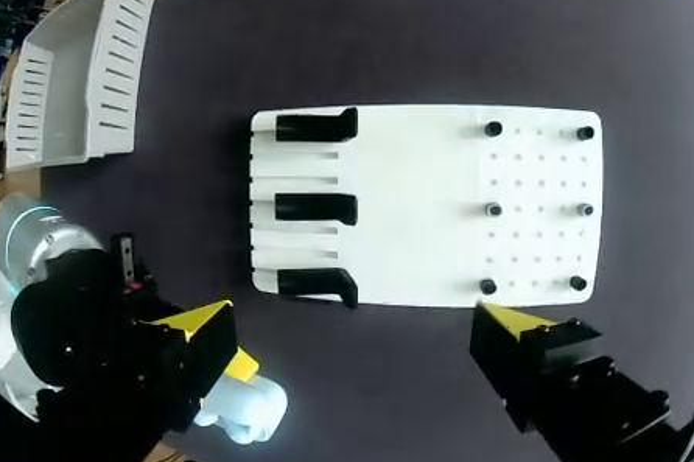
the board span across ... 6 inches
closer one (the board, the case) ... the case
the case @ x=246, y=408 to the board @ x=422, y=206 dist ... 7 inches
